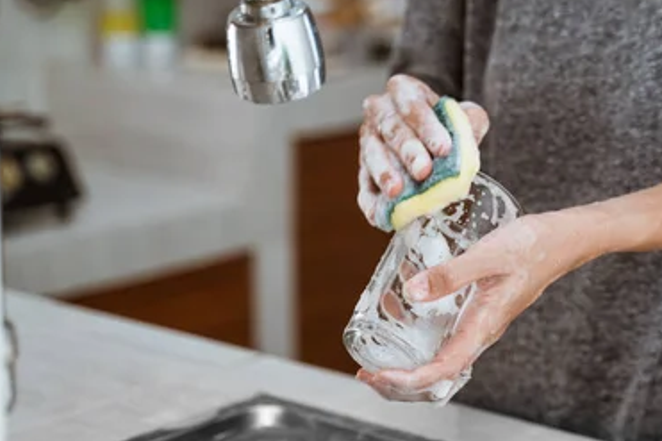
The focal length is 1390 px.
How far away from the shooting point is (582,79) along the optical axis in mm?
1253

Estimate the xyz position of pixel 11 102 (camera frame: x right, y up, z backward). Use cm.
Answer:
(-73, 27, -322)

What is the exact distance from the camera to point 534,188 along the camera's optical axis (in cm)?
129

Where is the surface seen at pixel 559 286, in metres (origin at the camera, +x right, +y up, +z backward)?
(0.21, -0.06, -1.29)

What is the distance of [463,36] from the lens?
4.56 ft

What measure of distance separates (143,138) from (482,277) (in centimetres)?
229

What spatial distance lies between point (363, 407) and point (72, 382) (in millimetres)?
292

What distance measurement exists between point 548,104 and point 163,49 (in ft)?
6.74

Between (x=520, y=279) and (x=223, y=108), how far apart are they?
2073 mm

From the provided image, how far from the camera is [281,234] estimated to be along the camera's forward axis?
2.95m

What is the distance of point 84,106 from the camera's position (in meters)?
3.19

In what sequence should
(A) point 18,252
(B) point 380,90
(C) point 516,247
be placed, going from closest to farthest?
1. (C) point 516,247
2. (A) point 18,252
3. (B) point 380,90

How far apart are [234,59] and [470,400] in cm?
61

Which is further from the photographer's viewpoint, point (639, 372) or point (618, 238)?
point (639, 372)

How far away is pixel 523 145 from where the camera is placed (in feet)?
4.23

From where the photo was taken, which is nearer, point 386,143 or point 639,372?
point 386,143

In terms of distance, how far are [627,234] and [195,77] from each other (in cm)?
216

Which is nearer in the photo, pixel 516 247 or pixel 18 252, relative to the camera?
pixel 516 247

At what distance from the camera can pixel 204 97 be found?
2.90m

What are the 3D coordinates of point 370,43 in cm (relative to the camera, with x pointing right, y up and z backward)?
(9, 41, -325)

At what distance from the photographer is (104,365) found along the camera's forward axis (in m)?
1.36

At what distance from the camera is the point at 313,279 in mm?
3058

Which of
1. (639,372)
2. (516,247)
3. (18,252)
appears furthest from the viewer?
(18,252)
